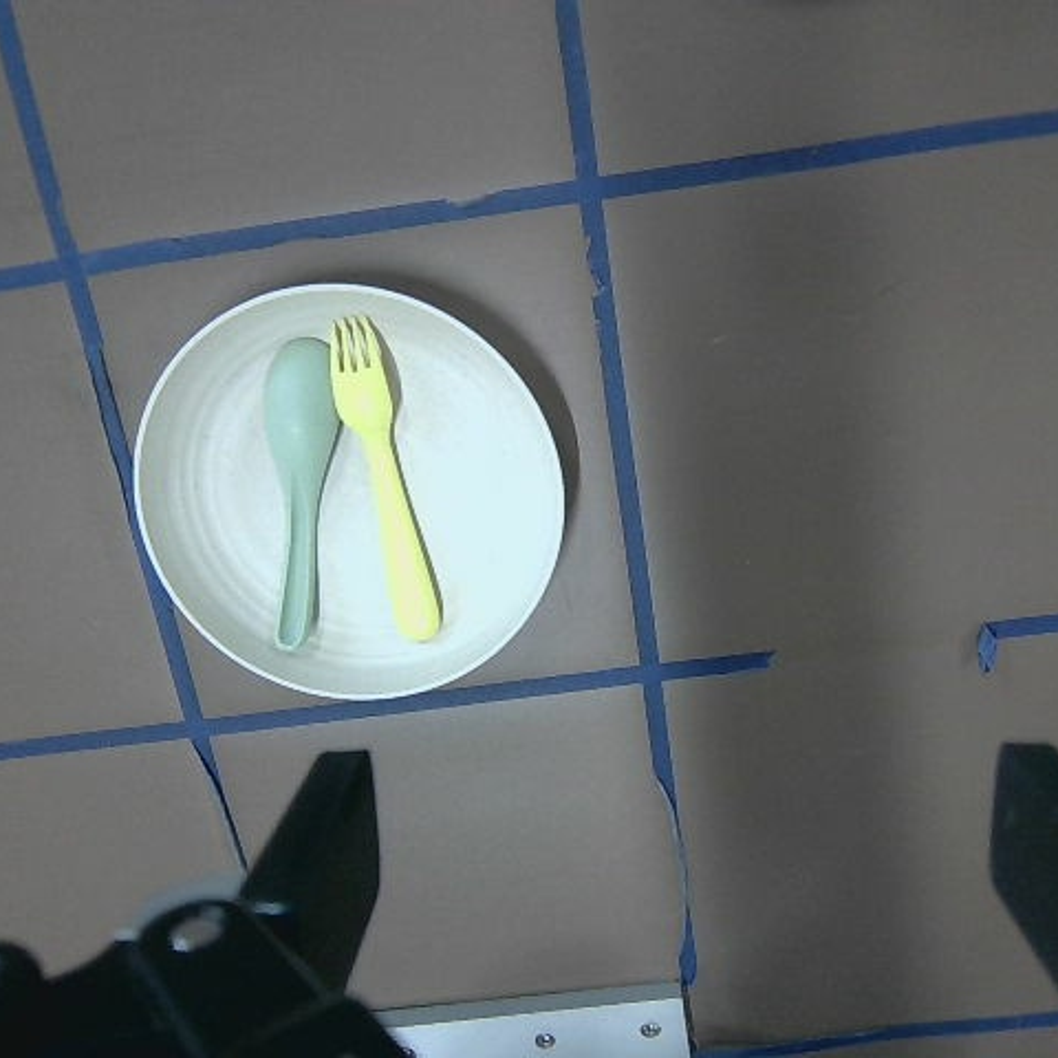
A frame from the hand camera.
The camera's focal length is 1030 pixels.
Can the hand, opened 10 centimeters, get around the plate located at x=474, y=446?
nope
